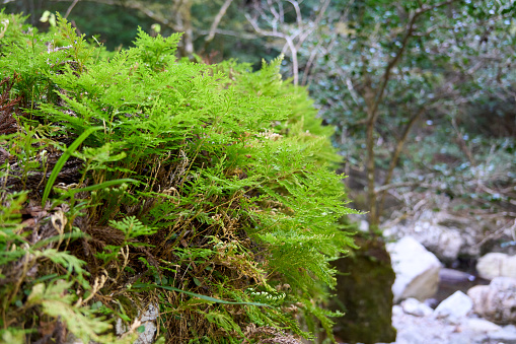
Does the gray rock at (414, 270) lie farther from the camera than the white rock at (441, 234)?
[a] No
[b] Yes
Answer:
a
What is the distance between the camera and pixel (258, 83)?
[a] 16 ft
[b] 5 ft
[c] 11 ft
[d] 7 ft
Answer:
b
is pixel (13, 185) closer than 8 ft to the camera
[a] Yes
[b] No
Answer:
a
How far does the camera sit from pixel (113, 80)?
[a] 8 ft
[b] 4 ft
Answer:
b
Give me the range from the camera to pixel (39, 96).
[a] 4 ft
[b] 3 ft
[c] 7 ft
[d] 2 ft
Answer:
a
